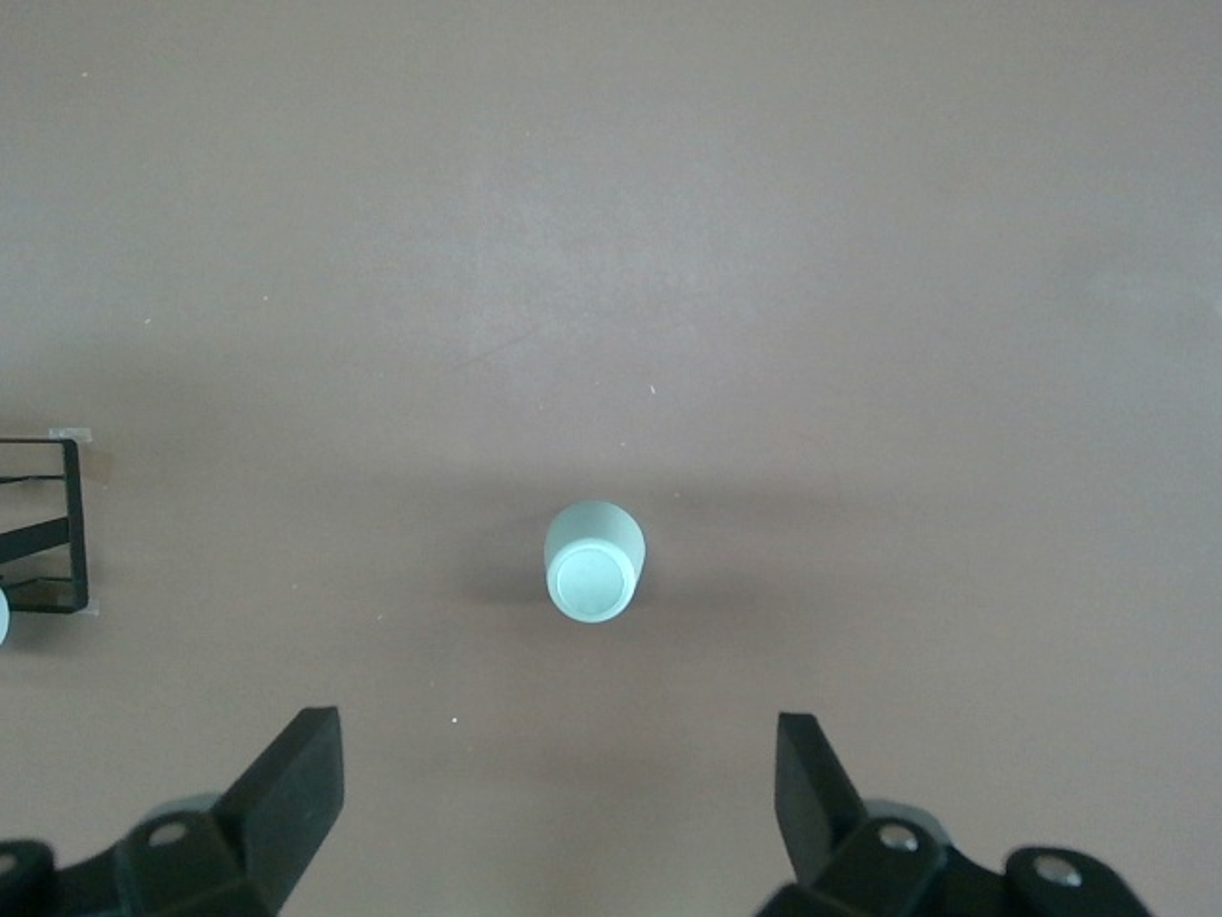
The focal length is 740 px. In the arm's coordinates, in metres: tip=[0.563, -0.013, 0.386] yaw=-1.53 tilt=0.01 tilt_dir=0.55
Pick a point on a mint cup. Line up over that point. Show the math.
Mint cup: at (594, 562)
Where the gripper would land: (599, 486)
Gap right in the picture ~ -0.003 m
Gap up in the picture ~ -0.038 m
Picture right, in the arm's axes = (cos(yaw), sin(yaw)) = (cos(-1.53), sin(-1.53)) = (0.041, -0.999)
Picture up, in the arm's axes = (-sin(yaw), cos(yaw)) = (0.999, 0.041)
Move = gap right * picture right + gap up * picture up = -0.003 * (0.041, -0.999) + (-0.038) * (0.999, 0.041) = (-0.038, 0.001) m
Target = tip + move = (0.563, -0.013) + (-0.038, 0.001) = (0.525, -0.012) m
Length of the move = sqrt((-0.038)**2 + 0.001**2) = 0.038 m
Lined up to begin with (within 0.02 m)? 0.038 >= 0.02, so no
